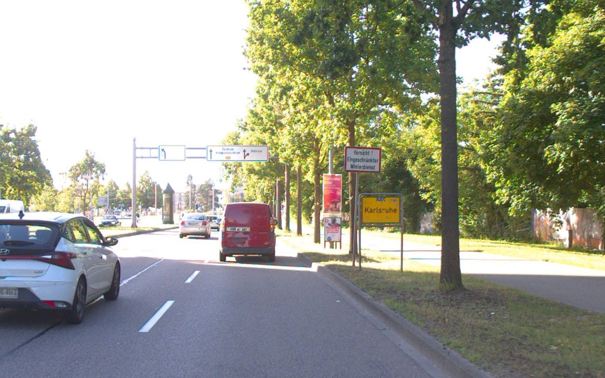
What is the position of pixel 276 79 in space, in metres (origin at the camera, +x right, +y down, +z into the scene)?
(-0.82, -3.32, 22.14)

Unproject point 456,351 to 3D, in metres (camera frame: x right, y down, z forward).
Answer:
(1.52, 1.53, 6.85)

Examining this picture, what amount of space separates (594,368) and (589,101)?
16.2 meters

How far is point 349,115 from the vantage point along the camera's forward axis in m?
18.8

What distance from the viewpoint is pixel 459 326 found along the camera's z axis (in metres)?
8.22

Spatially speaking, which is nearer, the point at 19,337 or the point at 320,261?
the point at 19,337

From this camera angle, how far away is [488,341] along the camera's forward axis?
727 cm

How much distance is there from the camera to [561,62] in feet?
72.0

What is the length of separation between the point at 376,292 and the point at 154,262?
10.4m

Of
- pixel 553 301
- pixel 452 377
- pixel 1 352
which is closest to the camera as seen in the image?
pixel 452 377

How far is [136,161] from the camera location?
181 feet

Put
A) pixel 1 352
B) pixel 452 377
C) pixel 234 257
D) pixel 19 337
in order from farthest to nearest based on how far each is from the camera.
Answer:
pixel 234 257 > pixel 19 337 > pixel 1 352 > pixel 452 377

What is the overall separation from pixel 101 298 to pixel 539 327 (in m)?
6.44

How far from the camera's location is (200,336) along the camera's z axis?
27.3 ft

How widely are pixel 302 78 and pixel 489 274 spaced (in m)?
7.99

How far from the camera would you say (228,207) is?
20.5m

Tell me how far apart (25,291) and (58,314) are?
19.8 inches

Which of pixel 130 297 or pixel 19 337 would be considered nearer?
pixel 19 337

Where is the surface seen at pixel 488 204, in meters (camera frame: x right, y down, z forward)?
(11.19, 0.93, 42.16)

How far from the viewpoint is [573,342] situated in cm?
743

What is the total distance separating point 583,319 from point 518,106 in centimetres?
1568

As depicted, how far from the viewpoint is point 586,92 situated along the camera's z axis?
2243 centimetres

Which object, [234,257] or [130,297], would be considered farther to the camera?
[234,257]
